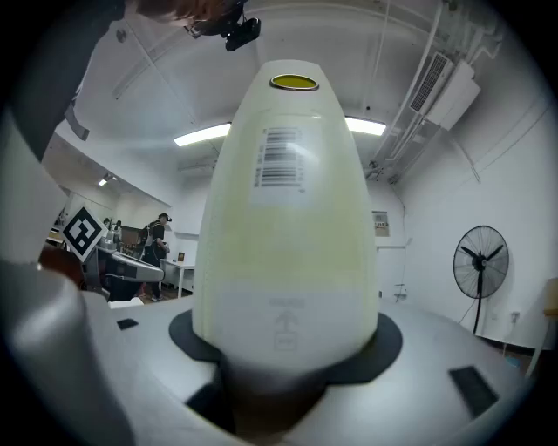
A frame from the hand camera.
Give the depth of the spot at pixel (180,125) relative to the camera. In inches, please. The spot at pixel (180,125) sits about 68.9 in away.
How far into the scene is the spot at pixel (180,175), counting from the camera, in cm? 298.7 cm from the camera.
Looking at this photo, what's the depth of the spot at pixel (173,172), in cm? It's 274.1 cm away.
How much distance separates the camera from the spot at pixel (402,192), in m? About 2.274 m from the camera.
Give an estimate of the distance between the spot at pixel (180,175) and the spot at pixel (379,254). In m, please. Roughly 5.163 m in a straight line.
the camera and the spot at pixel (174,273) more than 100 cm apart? Yes.
